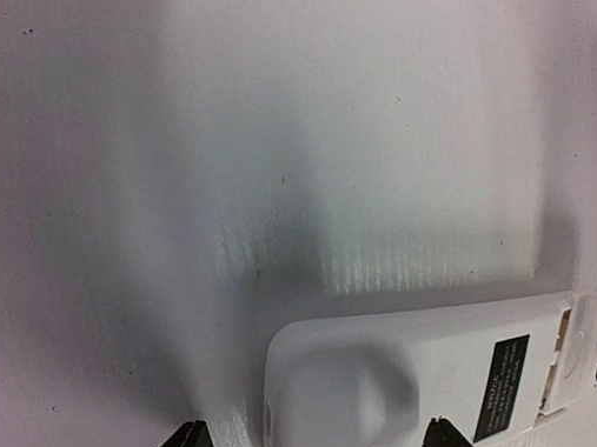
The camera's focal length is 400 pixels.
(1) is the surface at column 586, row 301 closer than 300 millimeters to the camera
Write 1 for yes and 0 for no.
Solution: 1
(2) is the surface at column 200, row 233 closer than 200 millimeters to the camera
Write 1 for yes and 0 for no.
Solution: 1
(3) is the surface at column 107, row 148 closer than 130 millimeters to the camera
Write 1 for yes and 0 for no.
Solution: 1
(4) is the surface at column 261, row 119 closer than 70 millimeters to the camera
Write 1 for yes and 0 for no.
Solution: 0
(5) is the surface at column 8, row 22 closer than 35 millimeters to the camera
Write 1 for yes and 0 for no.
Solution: 0
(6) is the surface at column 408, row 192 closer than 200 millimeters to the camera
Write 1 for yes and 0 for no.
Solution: 1
